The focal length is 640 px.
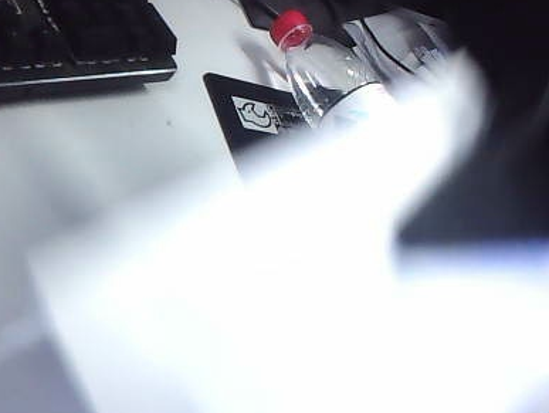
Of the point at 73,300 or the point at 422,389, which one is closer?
the point at 73,300

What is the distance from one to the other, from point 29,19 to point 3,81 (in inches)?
1.65

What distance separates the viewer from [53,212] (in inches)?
12.94

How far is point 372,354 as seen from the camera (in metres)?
0.392

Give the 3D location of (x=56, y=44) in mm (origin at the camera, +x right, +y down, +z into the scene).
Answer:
(-120, -89, 350)

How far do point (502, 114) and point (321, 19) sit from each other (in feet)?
1.427

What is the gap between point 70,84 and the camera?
0.363m

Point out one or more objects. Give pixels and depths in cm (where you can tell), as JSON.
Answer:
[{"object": "red-capped water bottle", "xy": [326, 77]}, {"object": "white sheet", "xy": [326, 327], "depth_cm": 38.3}]

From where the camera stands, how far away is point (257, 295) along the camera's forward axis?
37.0 cm

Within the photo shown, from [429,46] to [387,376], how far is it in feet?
1.212

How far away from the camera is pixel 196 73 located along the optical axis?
470 mm

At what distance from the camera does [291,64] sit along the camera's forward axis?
0.513 m

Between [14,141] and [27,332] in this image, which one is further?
[14,141]

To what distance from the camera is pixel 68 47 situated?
0.357 meters

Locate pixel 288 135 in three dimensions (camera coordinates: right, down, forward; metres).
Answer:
(0.011, -0.054, 0.483)

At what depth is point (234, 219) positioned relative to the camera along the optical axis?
398 millimetres

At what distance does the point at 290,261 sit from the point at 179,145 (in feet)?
0.337

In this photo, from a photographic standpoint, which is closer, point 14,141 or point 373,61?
point 14,141
